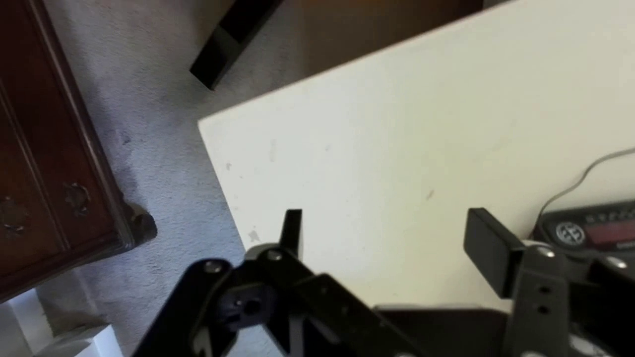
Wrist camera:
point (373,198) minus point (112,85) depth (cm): -71.2
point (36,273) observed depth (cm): 73.8
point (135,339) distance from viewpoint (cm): 118.1
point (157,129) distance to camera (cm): 104.2
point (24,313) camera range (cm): 113.6
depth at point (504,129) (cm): 29.4
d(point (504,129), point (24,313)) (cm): 143.8
